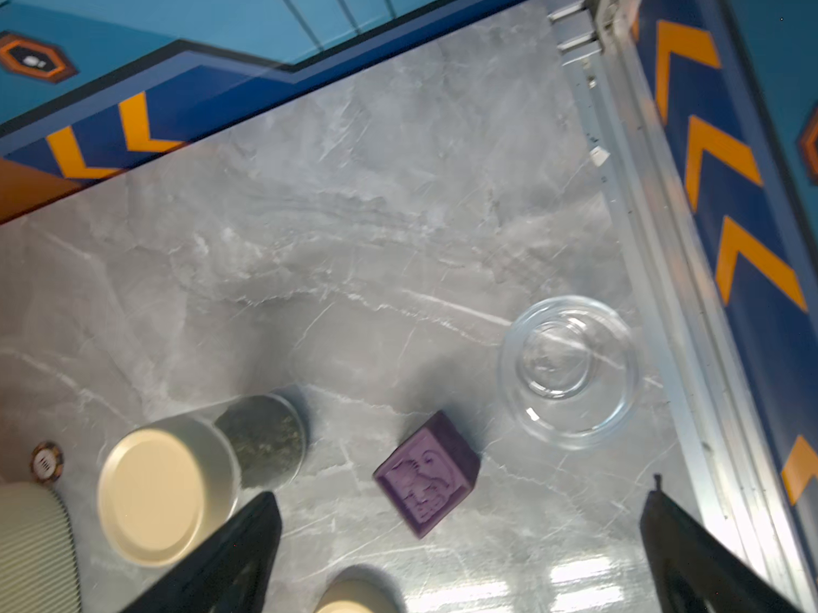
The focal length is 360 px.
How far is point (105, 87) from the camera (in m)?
0.311
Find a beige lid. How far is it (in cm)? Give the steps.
Location: (357, 610)
Endpoints: (317, 608), (395, 608)
Size in pixels = 395 - 317 = 78 px
Physical size ≈ 6.5 cm
Depth = focal length × physical size / size in pixels = 360 × 6.5 / 78 = 30.0 cm
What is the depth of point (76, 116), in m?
0.330
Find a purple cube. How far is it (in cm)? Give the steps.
Location: (426, 477)
Endpoints: (402, 444), (457, 504)
Size in pixels = √((457 - 402)² + (504 - 444)²) = 81 px
Physical size ≈ 5.6 cm
Depth = focal length × physical size / size in pixels = 360 × 5.6 / 81 = 24.9 cm
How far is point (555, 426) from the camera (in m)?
0.303
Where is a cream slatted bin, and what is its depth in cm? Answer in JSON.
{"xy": [28, 594], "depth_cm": 34.1}
